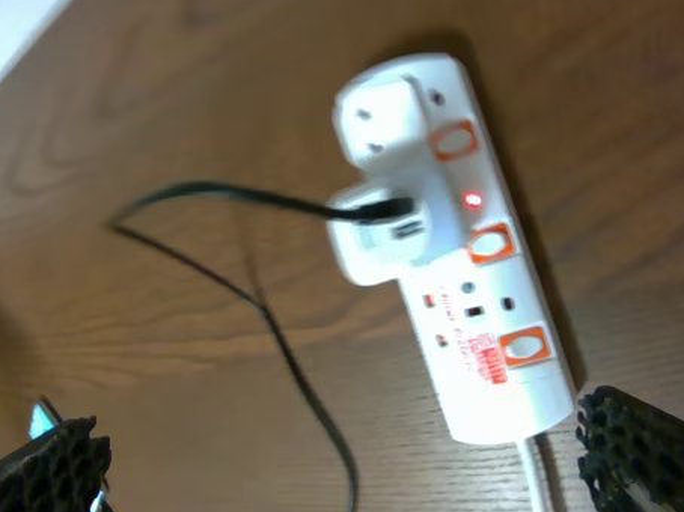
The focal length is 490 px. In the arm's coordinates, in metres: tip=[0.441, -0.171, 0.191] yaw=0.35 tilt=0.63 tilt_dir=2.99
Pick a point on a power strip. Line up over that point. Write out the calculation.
Power strip: at (413, 137)
Spot straight below the gripper: (516, 293)
Error right in the image ≈ -0.053 m
Error up in the image ≈ 0.078 m
Image right, in the arm's axes = (cos(yaw), sin(yaw)) = (cos(0.35), sin(0.35)) = (0.939, 0.343)
Image up, in the arm's axes = (-sin(yaw), cos(yaw)) = (-0.343, 0.939)
Move = error right × image right + error up × image up = -0.053 × (0.939, 0.343) + 0.078 × (-0.343, 0.939) = (-0.077, 0.055) m
Target = tip + move = (0.441, -0.171) + (-0.077, 0.055) = (0.364, -0.116) m
Distance to move = √((-0.077)² + 0.055²) = 0.095 m
Lined up before the move (within 0.02 m)? 0.095 ≥ 0.02, so no
